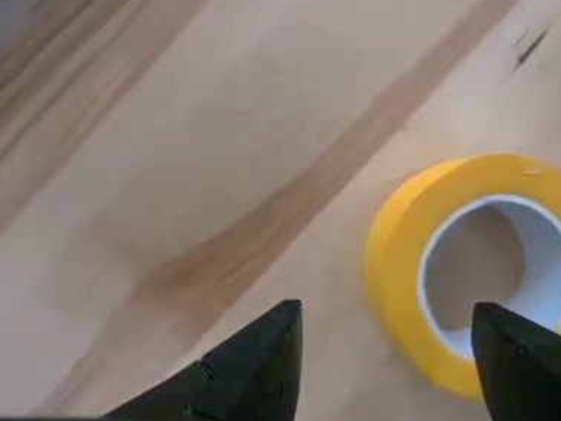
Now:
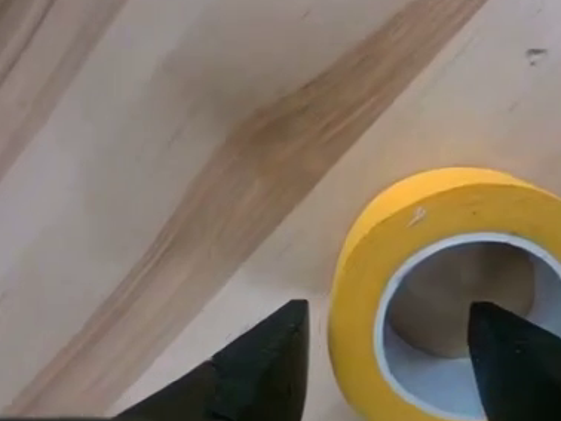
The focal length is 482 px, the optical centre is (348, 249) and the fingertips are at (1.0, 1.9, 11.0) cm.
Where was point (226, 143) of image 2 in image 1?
[138, 288]
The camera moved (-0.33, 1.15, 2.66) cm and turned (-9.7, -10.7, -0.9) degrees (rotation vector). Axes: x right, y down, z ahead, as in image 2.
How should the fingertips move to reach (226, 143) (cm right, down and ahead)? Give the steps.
Same point in image 1: (138, 288)
Lens distortion: small
Without the rotation = (138, 288) rotated by (9.7, 10.7, 0.9) degrees = (238, 204)
Disparity in y = 204 - 143 = 61 px
Pixels from centre = 204 - 249 = -45 px
Depth = (focal length × move down - pixels from centre × move ahead) / disparity = (482 × 1.15 - (-45) × 2.66) / 61 = (554.3 - (-119.7)) / 61 = 674 / 61 = 11.0 cm
Right of the camera = (x - centre x) × depth / focal length = (226 - 348) × 11.0 / 482 = -2.8 cm
Down from the camera = (y - centre y) × depth / focal length = (143 - 249) × 11.0 / 482 = -2.4 cm
Offset = (right, down, depth) - fingertips = (-2.8, -2.4, 11.0) - (1.0, 1.9, 11.0) = (-3.8, -4.3, 0.0) cm
Would the fingertips close on that exact spot? no
